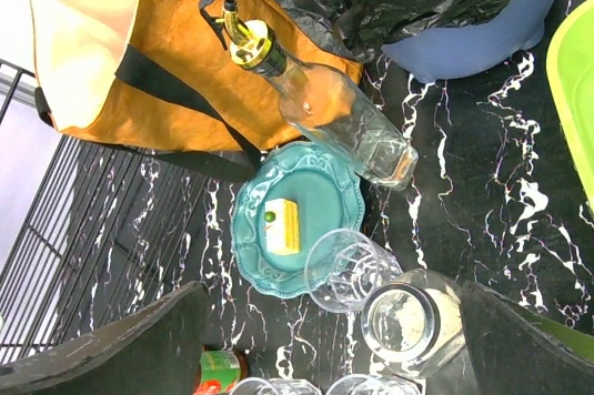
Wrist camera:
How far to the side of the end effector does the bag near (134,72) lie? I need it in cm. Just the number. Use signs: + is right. -18.5
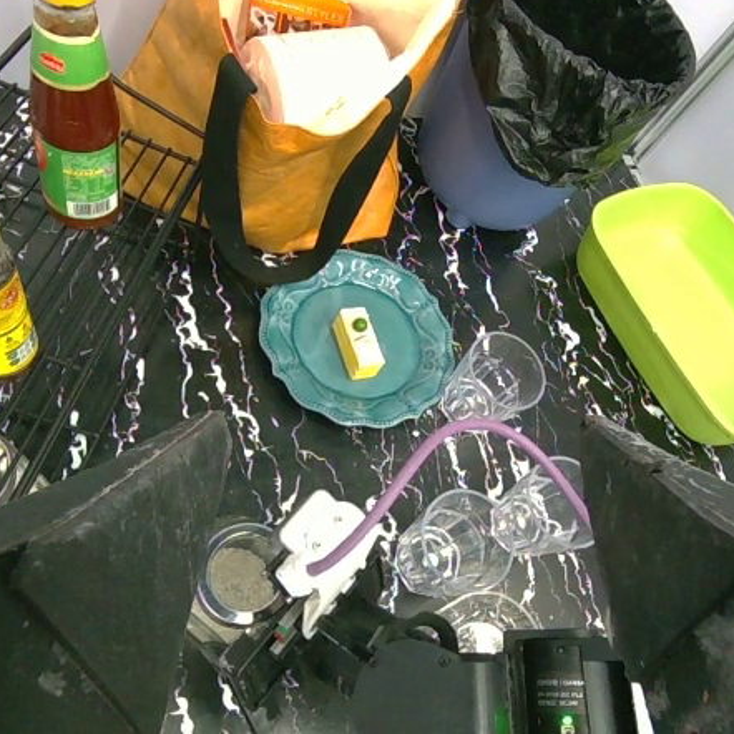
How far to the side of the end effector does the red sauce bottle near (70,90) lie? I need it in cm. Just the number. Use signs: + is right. -19.7
